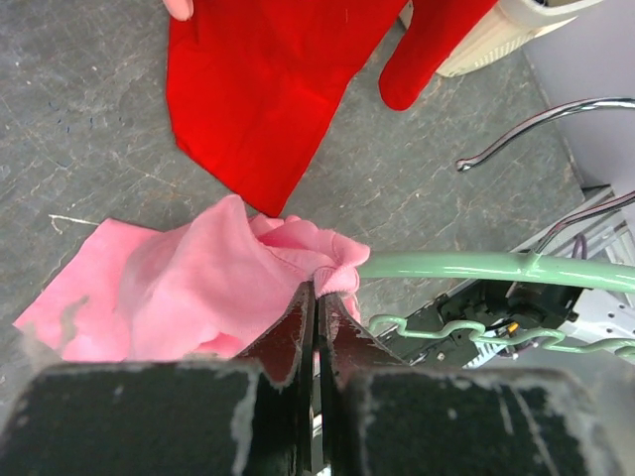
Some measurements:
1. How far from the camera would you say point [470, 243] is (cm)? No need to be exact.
61
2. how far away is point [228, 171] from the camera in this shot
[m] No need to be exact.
0.50
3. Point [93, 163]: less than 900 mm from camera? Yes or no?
Yes.
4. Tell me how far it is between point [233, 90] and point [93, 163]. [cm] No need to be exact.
19
